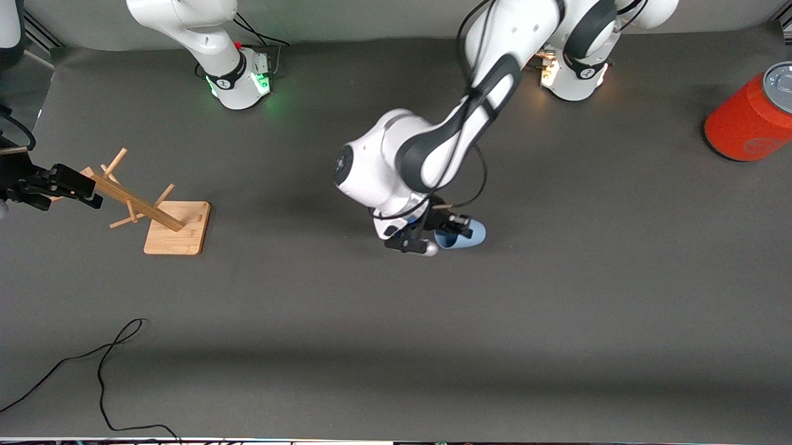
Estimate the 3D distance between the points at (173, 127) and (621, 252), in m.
1.352
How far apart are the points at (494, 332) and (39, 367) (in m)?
1.150
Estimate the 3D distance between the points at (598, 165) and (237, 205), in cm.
103.4
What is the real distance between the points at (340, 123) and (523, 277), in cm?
69.5
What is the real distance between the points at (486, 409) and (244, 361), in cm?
59.6
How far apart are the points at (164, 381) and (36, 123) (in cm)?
99.1
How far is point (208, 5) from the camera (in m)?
0.930
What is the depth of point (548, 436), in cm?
91.5
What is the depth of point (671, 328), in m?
0.984
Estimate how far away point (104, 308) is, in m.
1.065
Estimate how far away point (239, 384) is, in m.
0.981
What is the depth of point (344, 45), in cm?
134.0
